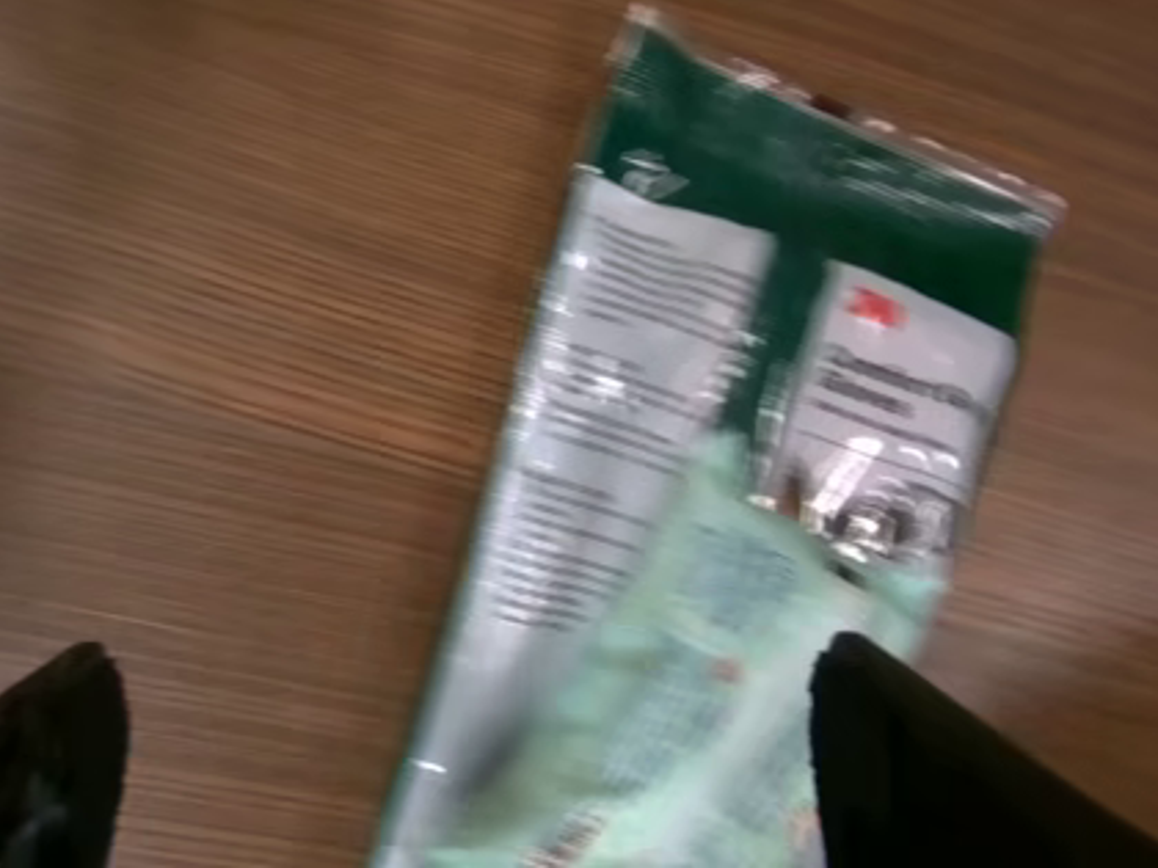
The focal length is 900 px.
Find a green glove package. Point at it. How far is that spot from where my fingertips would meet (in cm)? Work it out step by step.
Where the fingertips would meet: at (462, 690), depth ≈ 9.5 cm
Green glove package: at (765, 373), depth ≈ 23.6 cm
Ahead = object depth - fingertip depth = 23.6 - 9.5 = 14.1 cm
Right of the fingertips ≈ 7.9 cm
Down from the fingertips ≈ -3.4 cm
Straight-line distance = √(ahead² + right² + down²) = √(14.1² + 7.9² + (-3.4)²) = 16.5 cm
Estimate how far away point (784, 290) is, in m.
0.239
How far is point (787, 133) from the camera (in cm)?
24.7
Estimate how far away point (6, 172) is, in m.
0.226
